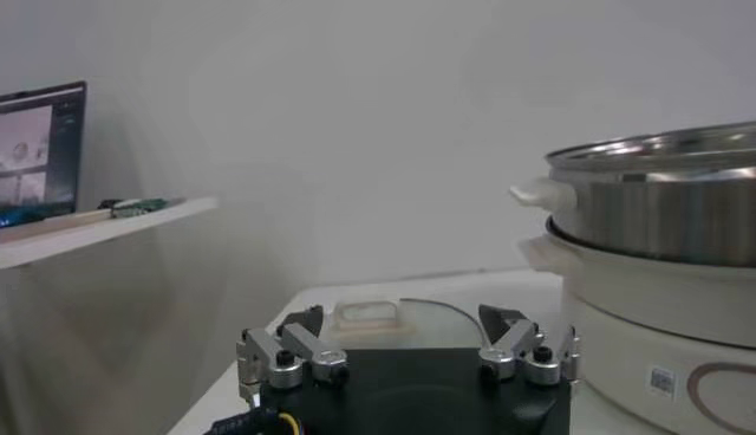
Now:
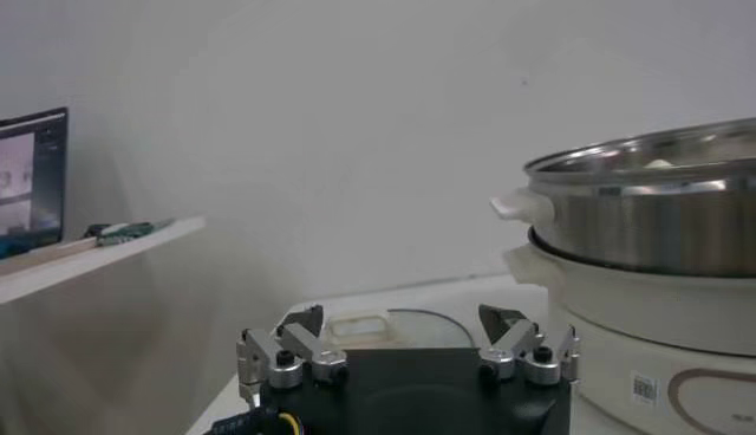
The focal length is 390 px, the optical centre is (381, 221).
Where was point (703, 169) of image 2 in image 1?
[734, 156]
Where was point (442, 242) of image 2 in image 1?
[452, 235]
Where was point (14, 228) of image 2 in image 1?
[28, 199]
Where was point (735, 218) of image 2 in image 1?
out of view
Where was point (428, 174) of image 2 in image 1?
[442, 165]
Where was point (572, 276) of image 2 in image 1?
[590, 265]
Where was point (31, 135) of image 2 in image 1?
[49, 108]
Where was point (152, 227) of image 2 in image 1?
[166, 203]
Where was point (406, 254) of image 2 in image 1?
[416, 245]
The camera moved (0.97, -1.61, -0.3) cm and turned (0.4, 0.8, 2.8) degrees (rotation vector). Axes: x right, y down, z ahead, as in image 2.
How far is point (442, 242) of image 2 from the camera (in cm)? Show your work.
Match in image 1: (452, 235)
Lens distortion: small
Without the rotation = (452, 235) rotated by (-0.4, -0.8, -2.8) degrees = (447, 234)
Disparity in y = 234 - 242 = -8 px, too small to triangulate
Depth ~ 71.5 cm
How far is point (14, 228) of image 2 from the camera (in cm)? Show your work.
Match in image 1: (28, 199)
Lens distortion: small
Without the rotation = (28, 199) rotated by (-0.4, -0.8, -2.8) degrees = (17, 219)
Disparity in y = 219 - 228 = -9 px, too small to triangulate
Depth ~ 66.7 cm
